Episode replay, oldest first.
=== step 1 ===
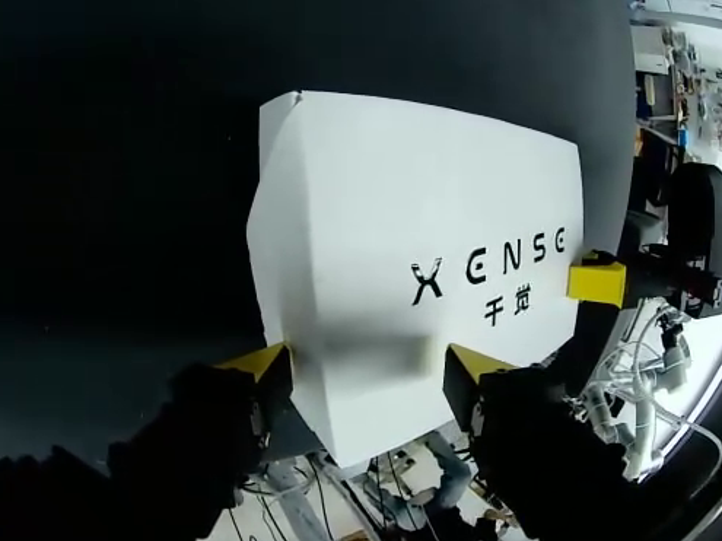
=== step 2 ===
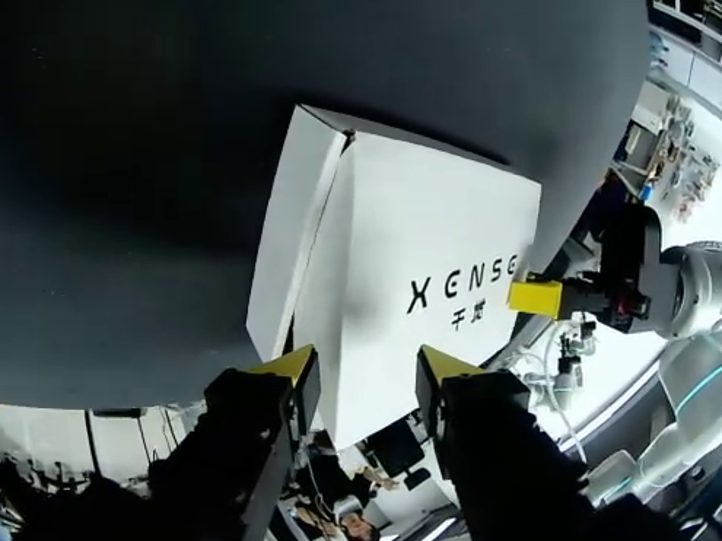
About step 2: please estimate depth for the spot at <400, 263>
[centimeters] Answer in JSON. {"estimate_cm": 12.0}
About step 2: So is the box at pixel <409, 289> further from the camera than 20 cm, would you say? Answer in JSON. {"estimate": false}
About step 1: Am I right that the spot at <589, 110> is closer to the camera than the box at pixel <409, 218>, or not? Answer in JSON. {"estimate": false}
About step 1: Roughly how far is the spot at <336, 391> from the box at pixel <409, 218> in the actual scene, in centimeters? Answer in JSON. {"estimate_cm": 6.9}
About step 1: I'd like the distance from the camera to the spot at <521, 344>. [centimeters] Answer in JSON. {"estimate_cm": 17.4}
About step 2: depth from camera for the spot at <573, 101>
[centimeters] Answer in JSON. {"estimate_cm": 23.2}
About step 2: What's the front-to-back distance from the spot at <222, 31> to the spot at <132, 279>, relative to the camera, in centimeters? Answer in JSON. {"estimate_cm": 4.6}
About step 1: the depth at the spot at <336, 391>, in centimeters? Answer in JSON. {"estimate_cm": 10.8}
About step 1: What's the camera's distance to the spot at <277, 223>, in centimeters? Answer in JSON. {"estimate_cm": 10.2}
